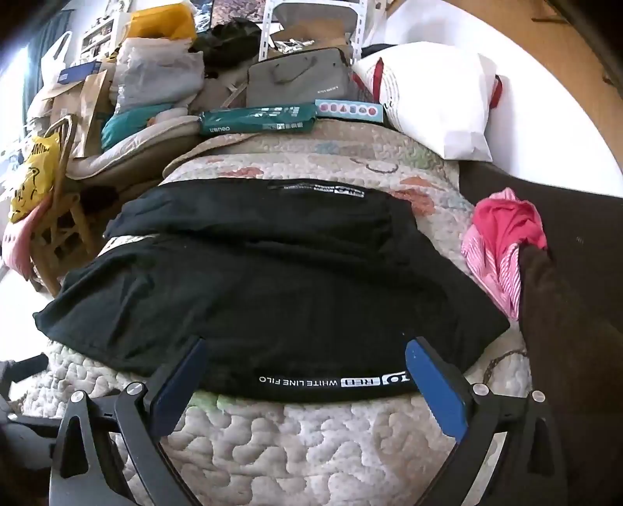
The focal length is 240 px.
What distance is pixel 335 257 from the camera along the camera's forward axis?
245 mm

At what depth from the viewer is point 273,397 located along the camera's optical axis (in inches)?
5.70

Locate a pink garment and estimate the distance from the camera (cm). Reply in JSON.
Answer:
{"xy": [502, 240], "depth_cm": 25.7}

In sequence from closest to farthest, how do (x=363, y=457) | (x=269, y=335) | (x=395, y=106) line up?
(x=363, y=457) → (x=269, y=335) → (x=395, y=106)

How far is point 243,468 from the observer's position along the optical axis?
10.4 cm

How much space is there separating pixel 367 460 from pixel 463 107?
0.65m

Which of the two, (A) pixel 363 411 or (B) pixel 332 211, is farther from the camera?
(B) pixel 332 211

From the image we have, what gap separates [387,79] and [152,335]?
0.74 metres

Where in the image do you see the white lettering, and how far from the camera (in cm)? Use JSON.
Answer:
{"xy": [331, 382], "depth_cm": 15.4}

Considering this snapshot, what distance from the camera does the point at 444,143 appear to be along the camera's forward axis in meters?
0.44

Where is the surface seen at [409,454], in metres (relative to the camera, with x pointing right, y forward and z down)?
(0.065, 0.109, 0.119)

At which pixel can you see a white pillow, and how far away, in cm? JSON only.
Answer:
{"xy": [436, 96], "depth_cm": 39.5}

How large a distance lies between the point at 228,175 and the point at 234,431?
1.378 ft

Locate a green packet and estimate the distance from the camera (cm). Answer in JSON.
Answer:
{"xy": [256, 118], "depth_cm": 52.8}

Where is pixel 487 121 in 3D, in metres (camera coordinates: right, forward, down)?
(0.456, 0.390, -0.373)

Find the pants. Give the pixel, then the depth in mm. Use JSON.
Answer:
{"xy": [271, 283], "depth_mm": 222}

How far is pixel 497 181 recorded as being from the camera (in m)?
0.36

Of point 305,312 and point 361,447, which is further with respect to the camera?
point 305,312

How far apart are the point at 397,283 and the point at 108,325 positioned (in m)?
0.28

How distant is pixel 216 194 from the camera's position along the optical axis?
1.101 ft

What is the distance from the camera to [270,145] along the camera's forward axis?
1.869 feet

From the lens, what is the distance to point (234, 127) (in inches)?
21.30
